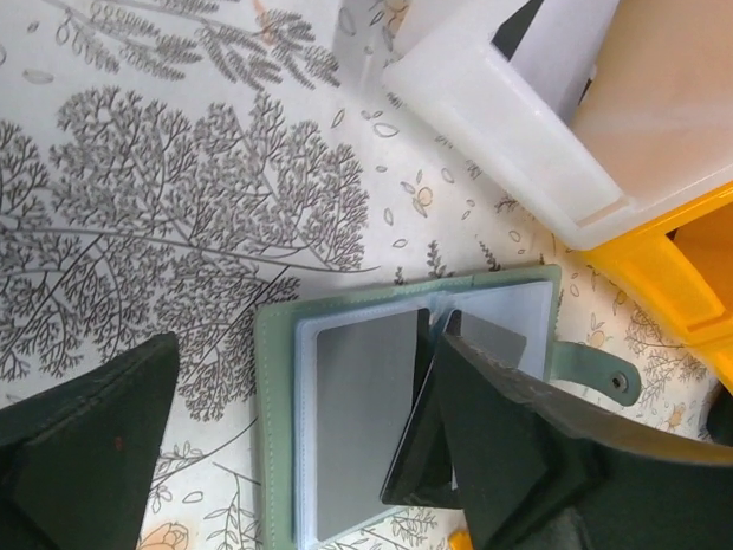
is pixel (488, 375) further away than 60 millimetres from cam
A) Yes
B) No
Answer:
A) Yes
I want to know how far pixel (195, 114) is from the camera.
A) 91 millimetres
B) 34 millimetres
C) 55 millimetres
D) 148 millimetres
Answer:
D) 148 millimetres
Report the depth value at pixel (170, 418).
A) 159 millimetres
B) 345 millimetres
C) 34 millimetres
D) 73 millimetres
Answer:
A) 159 millimetres
